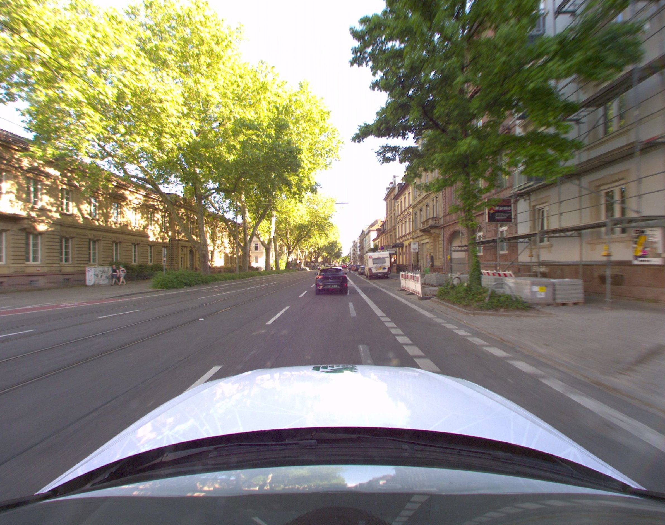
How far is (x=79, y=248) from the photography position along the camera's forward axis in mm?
24417

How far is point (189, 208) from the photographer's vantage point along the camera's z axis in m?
39.9

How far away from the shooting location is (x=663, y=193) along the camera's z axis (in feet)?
24.4

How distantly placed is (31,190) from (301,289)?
24188 mm

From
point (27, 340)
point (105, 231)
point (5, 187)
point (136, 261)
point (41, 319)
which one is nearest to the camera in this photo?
point (27, 340)

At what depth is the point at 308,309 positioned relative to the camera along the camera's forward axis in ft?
30.3

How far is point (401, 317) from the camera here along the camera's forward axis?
776 centimetres

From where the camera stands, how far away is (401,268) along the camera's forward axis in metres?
39.9

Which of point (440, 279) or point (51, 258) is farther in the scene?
point (51, 258)

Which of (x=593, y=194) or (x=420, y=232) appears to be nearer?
(x=593, y=194)

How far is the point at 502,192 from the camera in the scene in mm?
15424

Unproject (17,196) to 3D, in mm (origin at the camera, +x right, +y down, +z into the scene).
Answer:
(-22795, -4690, 19497)

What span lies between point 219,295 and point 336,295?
6.23m

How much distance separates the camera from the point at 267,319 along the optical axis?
7.62m

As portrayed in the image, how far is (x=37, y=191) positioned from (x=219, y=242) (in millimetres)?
30292

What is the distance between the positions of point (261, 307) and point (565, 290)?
9.70 meters

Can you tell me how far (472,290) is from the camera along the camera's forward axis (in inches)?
372

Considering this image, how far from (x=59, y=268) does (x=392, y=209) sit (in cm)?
4424

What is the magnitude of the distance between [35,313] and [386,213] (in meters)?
51.7

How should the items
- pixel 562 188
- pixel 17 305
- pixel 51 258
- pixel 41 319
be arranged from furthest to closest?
pixel 51 258 > pixel 17 305 > pixel 562 188 > pixel 41 319

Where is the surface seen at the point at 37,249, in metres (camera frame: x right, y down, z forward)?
(-22.96, -1.01, 20.94)

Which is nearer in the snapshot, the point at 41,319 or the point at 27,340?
the point at 27,340

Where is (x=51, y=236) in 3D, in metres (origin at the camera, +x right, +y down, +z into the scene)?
(-22.58, -2.07, 21.64)
